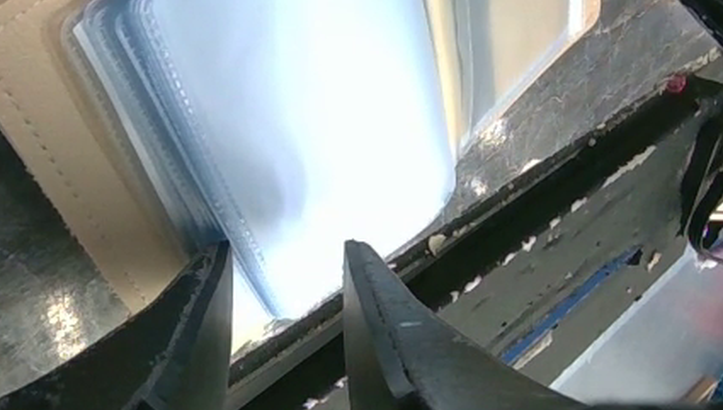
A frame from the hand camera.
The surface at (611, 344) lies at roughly 42.3 cm from the camera.
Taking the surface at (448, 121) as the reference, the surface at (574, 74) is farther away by 5.7 cm.
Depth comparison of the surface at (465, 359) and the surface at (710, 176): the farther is the surface at (710, 176).
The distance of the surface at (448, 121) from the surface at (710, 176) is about 25.1 cm.
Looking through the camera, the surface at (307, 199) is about 15.3 cm away.
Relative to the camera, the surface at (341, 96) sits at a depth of 14.4 cm.
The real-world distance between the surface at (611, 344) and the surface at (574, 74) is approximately 22.8 cm.
